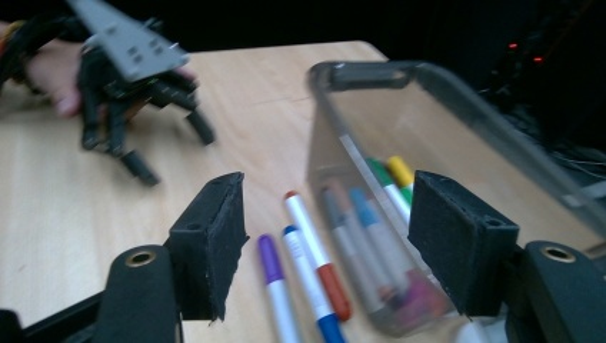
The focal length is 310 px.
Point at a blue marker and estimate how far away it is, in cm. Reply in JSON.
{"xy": [326, 319], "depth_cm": 24.4}
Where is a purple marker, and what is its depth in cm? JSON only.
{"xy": [286, 326], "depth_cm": 23.7}
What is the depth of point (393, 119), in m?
0.366
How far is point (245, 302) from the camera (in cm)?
25.7
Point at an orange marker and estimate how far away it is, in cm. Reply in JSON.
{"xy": [319, 256], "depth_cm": 28.0}
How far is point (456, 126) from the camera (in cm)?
32.0
